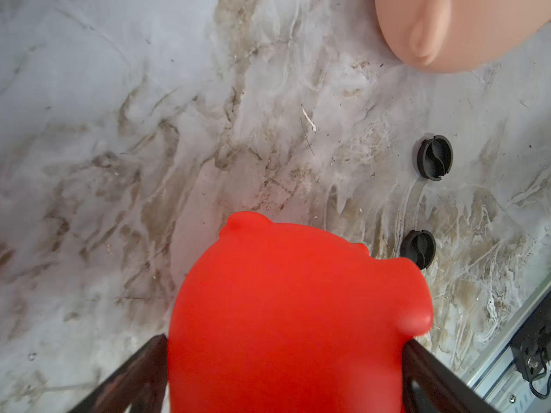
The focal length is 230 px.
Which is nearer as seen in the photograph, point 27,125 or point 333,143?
point 27,125

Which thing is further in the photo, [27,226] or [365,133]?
[365,133]

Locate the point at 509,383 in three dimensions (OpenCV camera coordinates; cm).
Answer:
(29.7, 21.0, 27.6)

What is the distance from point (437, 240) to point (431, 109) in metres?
0.111

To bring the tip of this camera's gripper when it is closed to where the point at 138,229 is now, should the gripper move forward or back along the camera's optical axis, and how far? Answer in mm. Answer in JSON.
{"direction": "forward", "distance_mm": 42}

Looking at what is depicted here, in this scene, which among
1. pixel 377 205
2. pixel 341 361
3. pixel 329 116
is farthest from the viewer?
pixel 377 205

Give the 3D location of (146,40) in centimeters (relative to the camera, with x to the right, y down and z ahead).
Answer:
(-6.9, -8.3, 13.0)

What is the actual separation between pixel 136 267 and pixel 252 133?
0.103 metres

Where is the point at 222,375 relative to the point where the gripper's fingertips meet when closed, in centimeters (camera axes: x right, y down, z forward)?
(-2.0, -0.3, -2.0)

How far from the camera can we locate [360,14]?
16.9cm

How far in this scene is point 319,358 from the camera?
0.073m

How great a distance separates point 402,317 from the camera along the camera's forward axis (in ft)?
0.254

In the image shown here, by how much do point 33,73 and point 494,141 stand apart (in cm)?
35.3

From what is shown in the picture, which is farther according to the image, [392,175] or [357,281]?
[392,175]

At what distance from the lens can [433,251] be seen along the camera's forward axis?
20.5 centimetres

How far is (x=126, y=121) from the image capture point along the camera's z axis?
0.426 feet

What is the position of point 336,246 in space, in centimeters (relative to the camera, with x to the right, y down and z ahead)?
(2.5, 1.5, 9.3)

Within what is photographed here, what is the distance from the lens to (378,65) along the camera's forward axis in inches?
6.97

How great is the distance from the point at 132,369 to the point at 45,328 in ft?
0.300

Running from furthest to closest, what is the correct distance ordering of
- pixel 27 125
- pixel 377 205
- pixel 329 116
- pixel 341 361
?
pixel 377 205 > pixel 329 116 > pixel 27 125 > pixel 341 361

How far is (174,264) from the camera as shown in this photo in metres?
0.143

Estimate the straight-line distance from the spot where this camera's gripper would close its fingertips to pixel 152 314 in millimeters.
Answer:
92

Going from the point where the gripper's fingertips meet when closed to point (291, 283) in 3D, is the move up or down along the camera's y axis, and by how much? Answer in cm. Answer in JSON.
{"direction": "up", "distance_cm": 2.8}

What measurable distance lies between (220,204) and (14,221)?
0.322 feet

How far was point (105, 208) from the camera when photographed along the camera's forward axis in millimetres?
130

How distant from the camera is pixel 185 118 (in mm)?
139

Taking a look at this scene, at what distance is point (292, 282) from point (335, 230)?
0.346 feet
